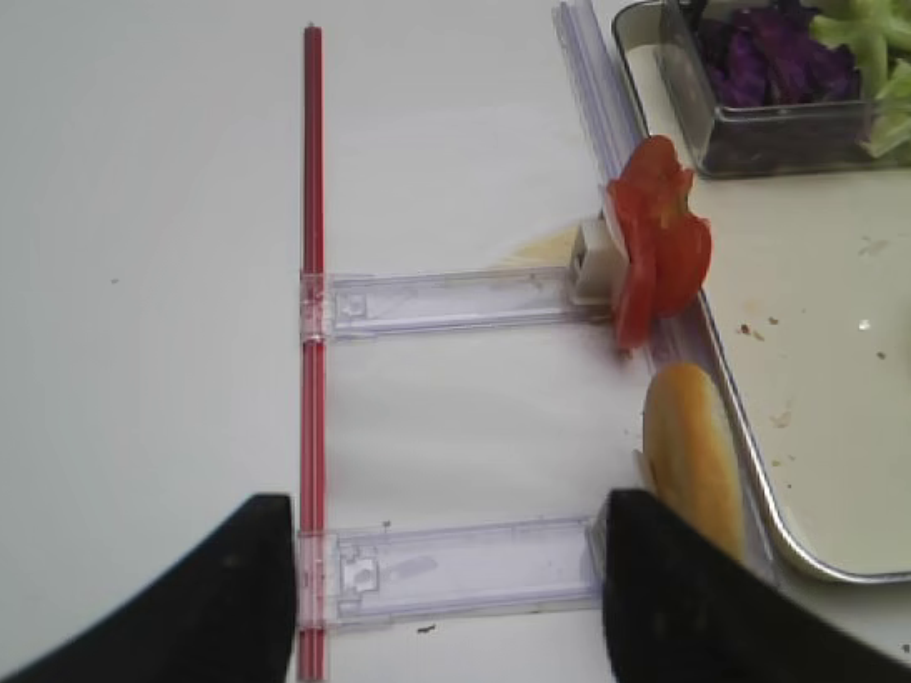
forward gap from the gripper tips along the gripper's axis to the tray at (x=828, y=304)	28.3 centimeters
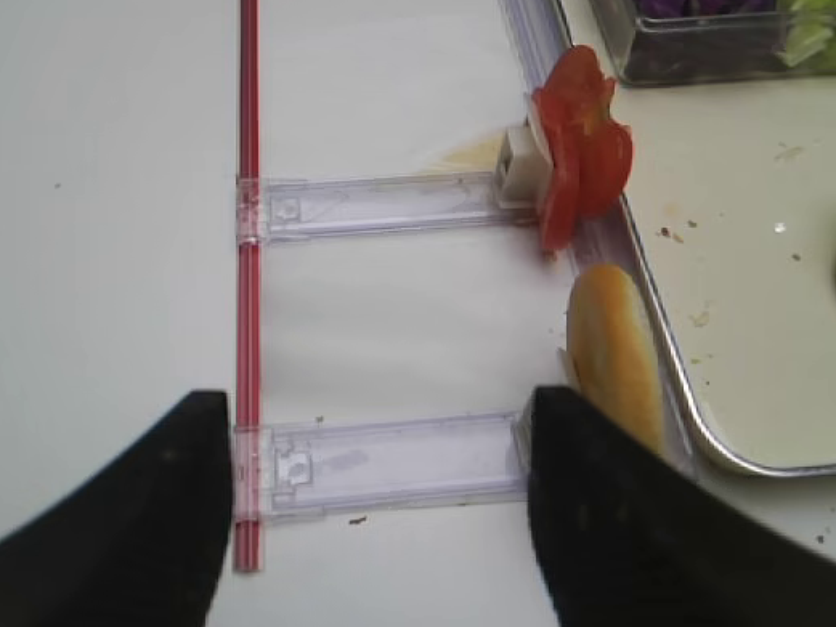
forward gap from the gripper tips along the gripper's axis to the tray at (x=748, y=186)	29.3 centimeters
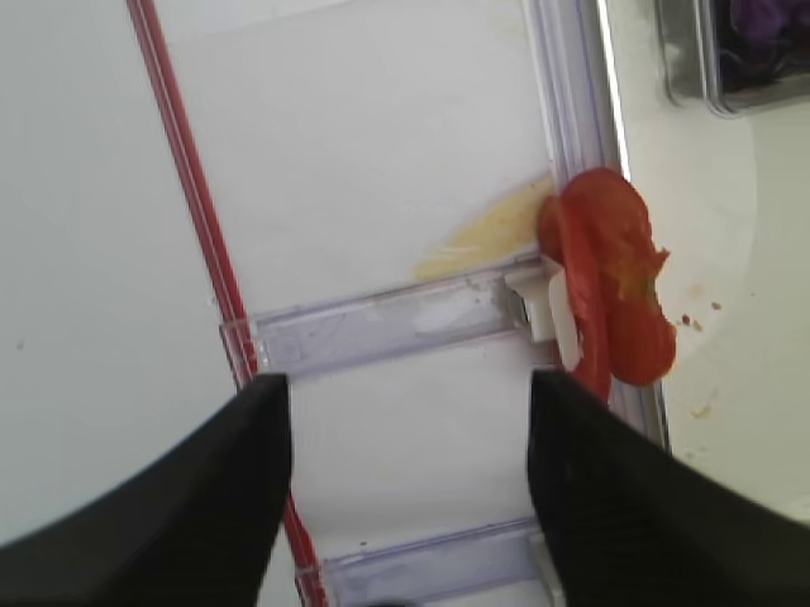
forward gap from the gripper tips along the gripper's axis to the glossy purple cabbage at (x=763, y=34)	15.7 centimeters
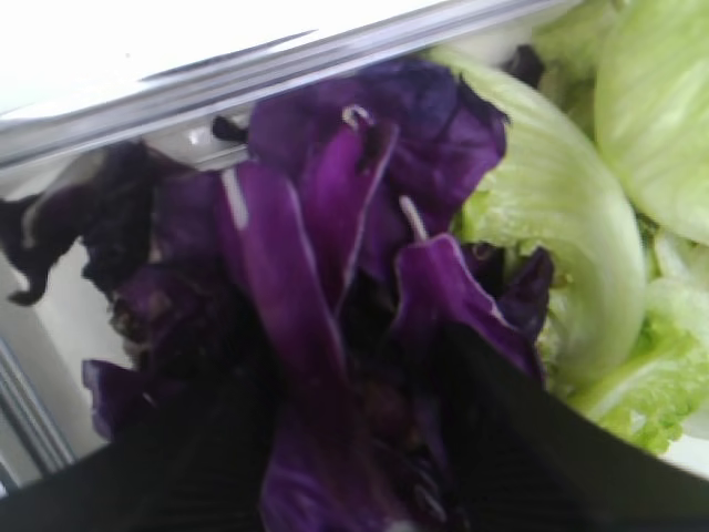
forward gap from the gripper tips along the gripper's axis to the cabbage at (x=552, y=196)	0.8 centimeters
